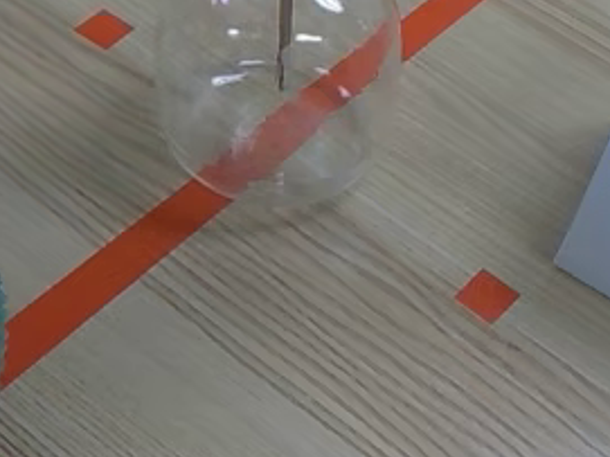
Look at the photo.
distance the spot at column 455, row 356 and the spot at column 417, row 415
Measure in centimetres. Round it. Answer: 3
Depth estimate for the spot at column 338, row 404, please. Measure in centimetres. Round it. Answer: 31
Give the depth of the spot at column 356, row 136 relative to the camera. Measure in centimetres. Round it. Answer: 35
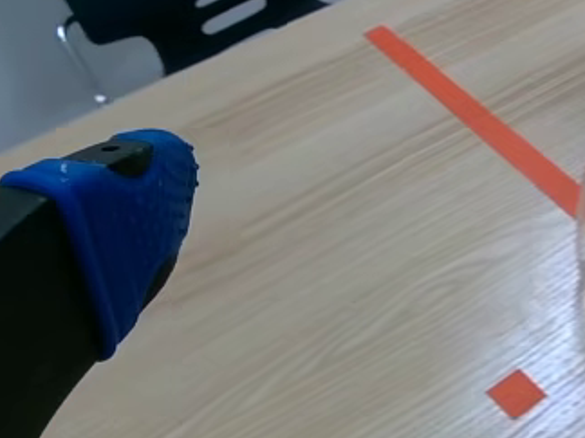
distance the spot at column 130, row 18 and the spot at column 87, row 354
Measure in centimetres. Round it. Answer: 95
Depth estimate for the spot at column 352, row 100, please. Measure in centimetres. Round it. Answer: 51
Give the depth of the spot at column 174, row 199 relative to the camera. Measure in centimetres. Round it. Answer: 11
